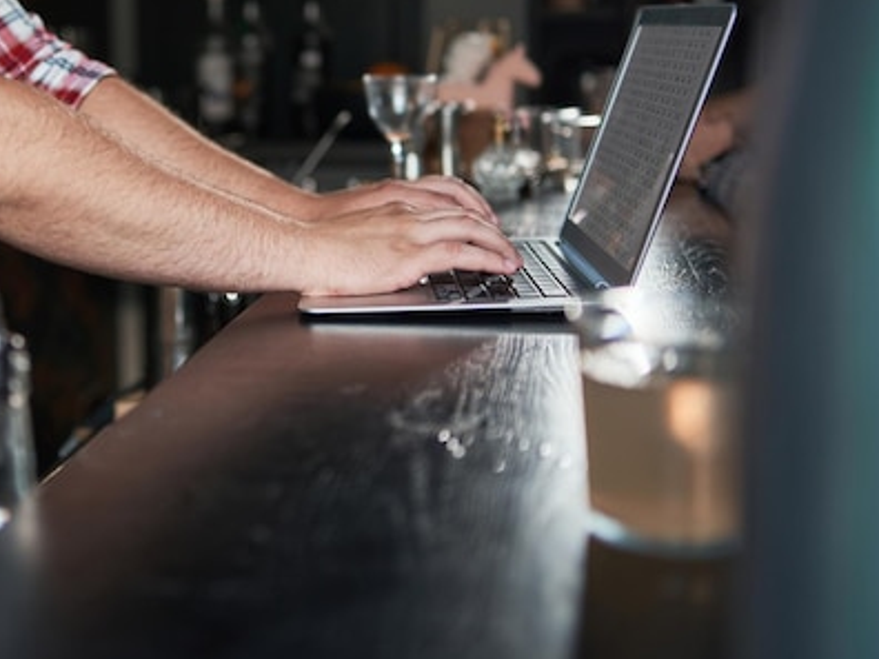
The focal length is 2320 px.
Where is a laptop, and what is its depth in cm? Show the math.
Position in the image: (602, 185)
Edges: (465, 313), (731, 7)
Span in the image = sqrt((731 - 465)^2 + (313 - 7)^2) = 405 px
Actual span ≈ 28.7 cm
Depth = focal length * actual span / span in the image = 2320 * 28.7 / 405 = 164.4 cm
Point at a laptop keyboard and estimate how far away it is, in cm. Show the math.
Position in the image: (509, 287)
Edges: (431, 291), (567, 271)
Span in the image = sqrt((567 - 431)^2 + (291 - 271)^2) = 137 px
Actual span ≈ 9.4 cm
Depth = focal length * actual span / span in the image = 2320 * 9.4 / 137 = 159.2 cm
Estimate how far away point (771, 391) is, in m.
0.919
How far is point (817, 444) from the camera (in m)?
0.916
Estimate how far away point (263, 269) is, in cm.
154.9
